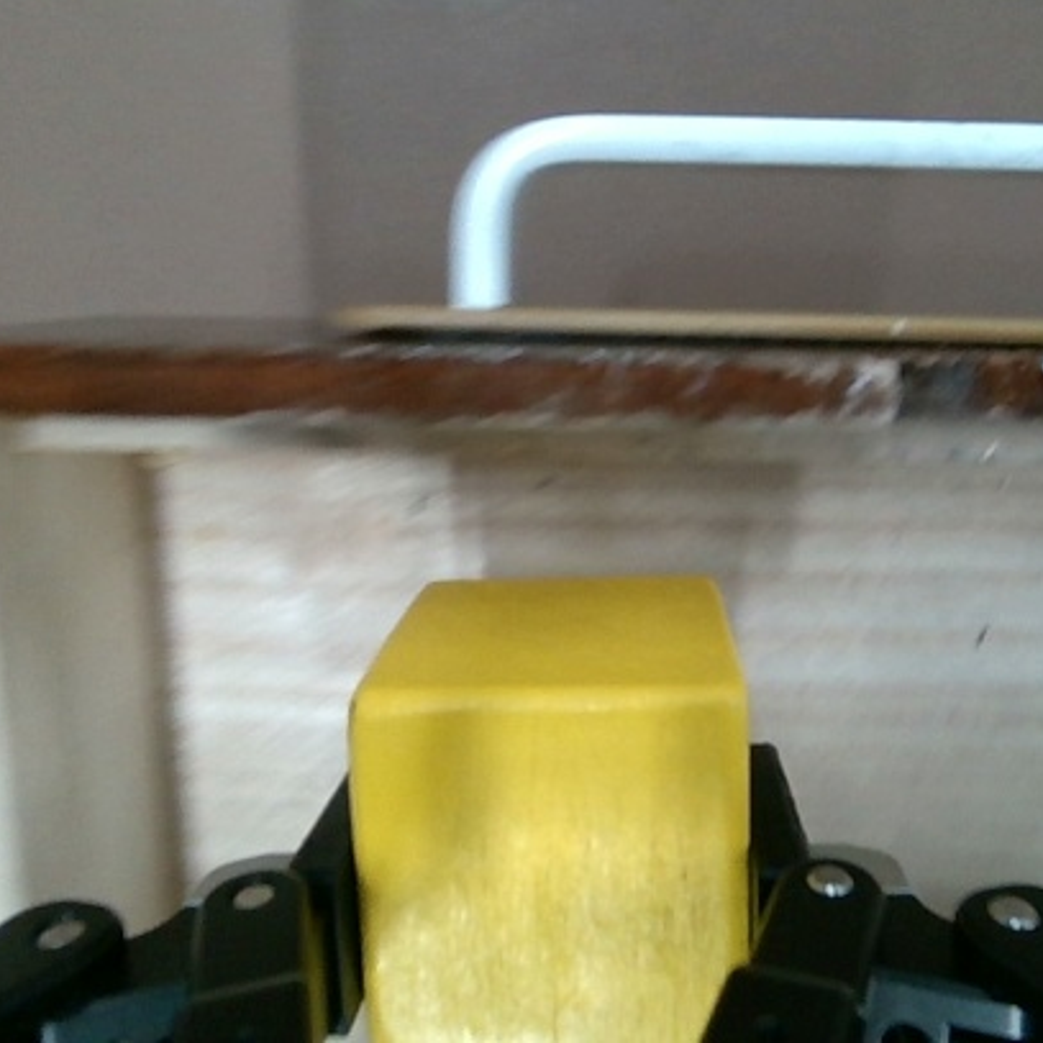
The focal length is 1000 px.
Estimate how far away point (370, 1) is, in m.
0.279
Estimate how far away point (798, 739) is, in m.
0.206
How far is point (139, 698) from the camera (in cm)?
19.6
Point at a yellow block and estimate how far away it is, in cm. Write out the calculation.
Position in the image: (554, 793)
Edge pixels: (354, 811), (747, 811)
Size in pixels = 747 − 354 = 393 px
Actual size ≈ 4.7 cm
Depth = focal length × actual size ÷ size in pixels = 1000 × 4.7 ÷ 393 = 12.0 cm
